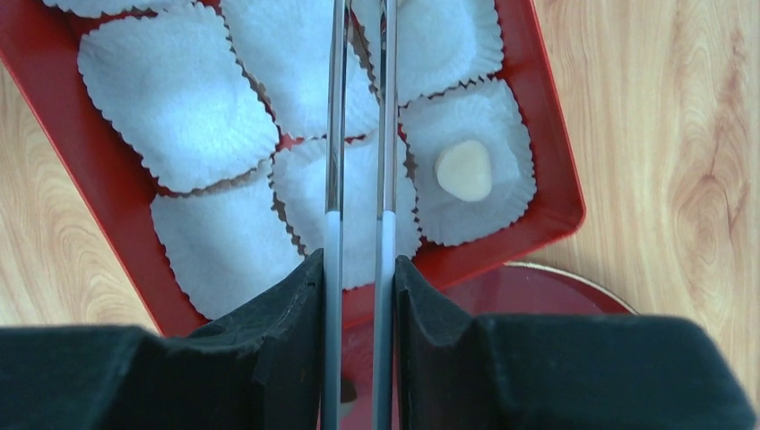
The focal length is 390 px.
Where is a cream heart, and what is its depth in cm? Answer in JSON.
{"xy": [462, 163], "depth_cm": 20.9}
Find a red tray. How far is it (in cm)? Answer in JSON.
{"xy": [40, 31], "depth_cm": 16.9}
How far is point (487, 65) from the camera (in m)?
0.201
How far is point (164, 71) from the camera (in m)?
0.185
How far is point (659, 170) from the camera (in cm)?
24.6
